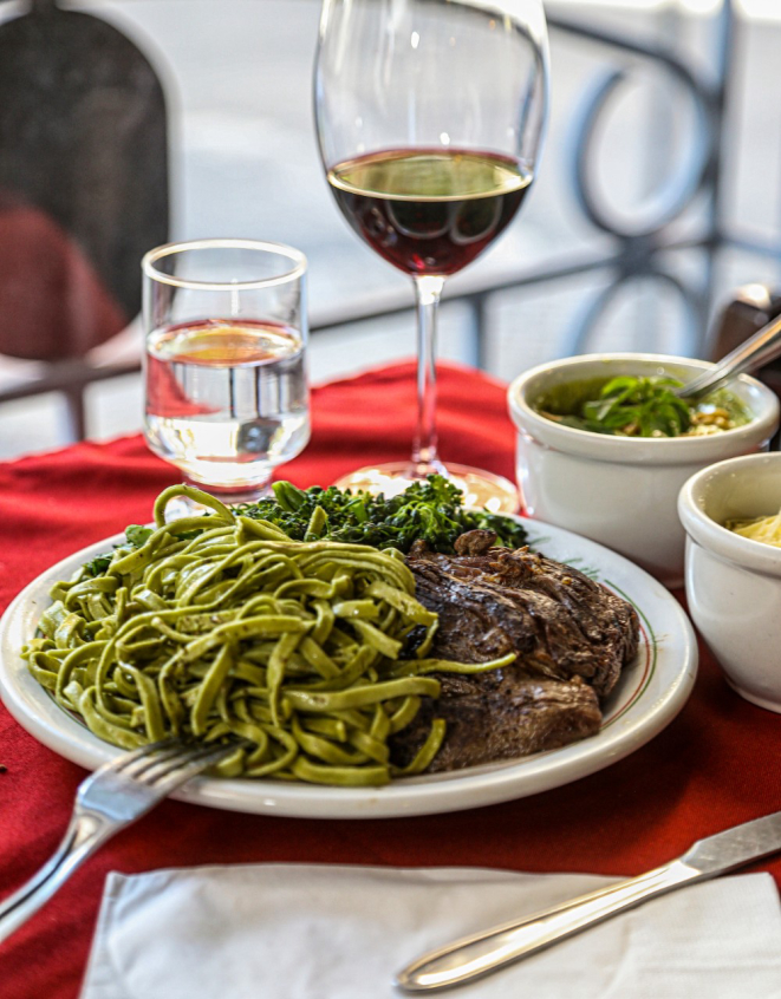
Operator: Going by depth from the camera, is the grilled steak the nearer one relative to the green herb garnish seen at column 381, row 515? Answer yes or no.
Robot: Yes
Operator: Estimate the distance from the camera to the knife handle seen at column 535, row 931.
Robot: 0.585 metres
Operator: From where the camera sits, does the green fettuccine pasta lie nearer than the white ceramic bowl seen at column 622, row 465? Answer yes or no.
Robot: Yes
Operator: Report the point-to-point distance between the grilled steak seen at column 527, row 626 and the knife handle seen at column 535, row 931.
Robot: 0.118 metres
Operator: Let me check the distance from the green herb garnish seen at column 381, row 515 to the white ceramic bowl seen at column 622, row 465.
Robot: 0.109 metres
Operator: Quick one: depth of the point at column 151, row 755?
Robot: 0.614 metres
Operator: what depth is the point at column 279, row 587 at
Robot: 0.656 metres
